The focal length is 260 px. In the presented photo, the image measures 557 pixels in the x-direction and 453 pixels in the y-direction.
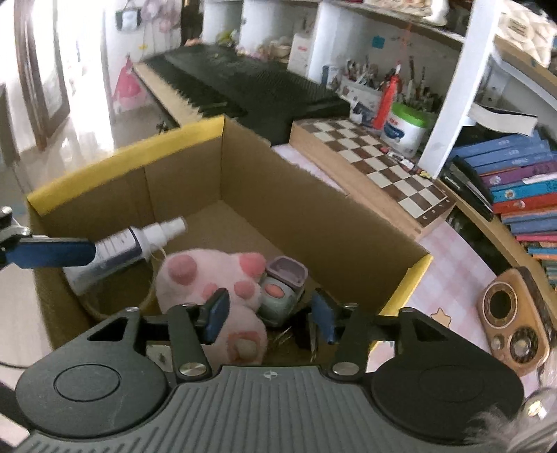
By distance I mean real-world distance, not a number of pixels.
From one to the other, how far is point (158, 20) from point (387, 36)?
200.3cm

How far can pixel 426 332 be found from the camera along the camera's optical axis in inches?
2.75

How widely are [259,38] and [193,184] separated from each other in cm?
85.3

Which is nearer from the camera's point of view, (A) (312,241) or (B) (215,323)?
(B) (215,323)

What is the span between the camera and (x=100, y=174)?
186 millimetres

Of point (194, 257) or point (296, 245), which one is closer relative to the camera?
point (194, 257)

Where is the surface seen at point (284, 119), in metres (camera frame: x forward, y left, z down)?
(0.447, -0.029, -0.205)

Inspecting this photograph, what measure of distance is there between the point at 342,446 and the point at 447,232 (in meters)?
0.426

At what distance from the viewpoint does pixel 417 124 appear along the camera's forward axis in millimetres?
433

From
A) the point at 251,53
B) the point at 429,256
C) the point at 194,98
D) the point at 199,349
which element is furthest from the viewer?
the point at 251,53

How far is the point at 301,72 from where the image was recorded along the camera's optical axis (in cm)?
64.8

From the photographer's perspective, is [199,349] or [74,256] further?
[74,256]

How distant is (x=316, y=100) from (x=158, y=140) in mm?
394

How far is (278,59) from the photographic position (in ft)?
2.459

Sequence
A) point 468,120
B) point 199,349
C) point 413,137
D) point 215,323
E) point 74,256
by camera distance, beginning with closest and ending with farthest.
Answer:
1. point 199,349
2. point 215,323
3. point 74,256
4. point 468,120
5. point 413,137

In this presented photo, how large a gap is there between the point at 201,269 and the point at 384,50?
2.613 ft

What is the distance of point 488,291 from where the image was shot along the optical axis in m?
0.238

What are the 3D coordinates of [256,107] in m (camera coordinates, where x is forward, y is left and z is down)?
(0.483, 0.025, -0.249)

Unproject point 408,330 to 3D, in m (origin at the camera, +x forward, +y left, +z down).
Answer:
(0.070, -0.044, 0.031)

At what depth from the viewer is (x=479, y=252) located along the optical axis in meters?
0.361

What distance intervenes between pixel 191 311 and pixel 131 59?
8.098ft

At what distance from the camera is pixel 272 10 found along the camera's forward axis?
2.351 ft

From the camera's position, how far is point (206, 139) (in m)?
0.251
